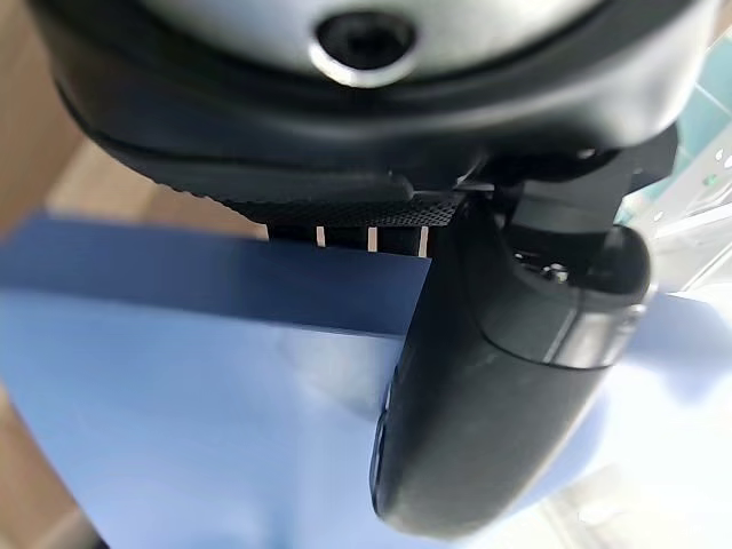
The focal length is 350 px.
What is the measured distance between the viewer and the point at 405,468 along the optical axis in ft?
0.269

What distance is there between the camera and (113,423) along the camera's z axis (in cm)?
12.2

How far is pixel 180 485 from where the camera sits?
0.150 m

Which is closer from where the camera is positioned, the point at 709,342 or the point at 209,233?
the point at 209,233

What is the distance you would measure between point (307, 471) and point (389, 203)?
115mm

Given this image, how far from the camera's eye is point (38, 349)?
9.9 centimetres

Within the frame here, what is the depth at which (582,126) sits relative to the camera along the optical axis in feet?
0.154

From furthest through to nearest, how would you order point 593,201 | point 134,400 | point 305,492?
1. point 305,492
2. point 134,400
3. point 593,201

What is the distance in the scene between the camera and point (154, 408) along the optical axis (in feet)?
0.387

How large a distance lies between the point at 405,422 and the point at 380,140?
0.196 feet

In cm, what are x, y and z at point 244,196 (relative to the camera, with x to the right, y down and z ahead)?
(-2.5, -1.7, 6.3)

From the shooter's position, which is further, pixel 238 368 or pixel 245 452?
pixel 245 452

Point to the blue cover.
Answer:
(207, 389)

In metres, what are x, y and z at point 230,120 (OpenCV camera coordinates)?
(-0.021, -0.023, 0.047)

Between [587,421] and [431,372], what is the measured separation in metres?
0.098

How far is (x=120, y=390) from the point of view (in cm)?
11.2

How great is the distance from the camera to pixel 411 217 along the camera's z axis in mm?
86

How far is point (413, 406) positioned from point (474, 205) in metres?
0.044
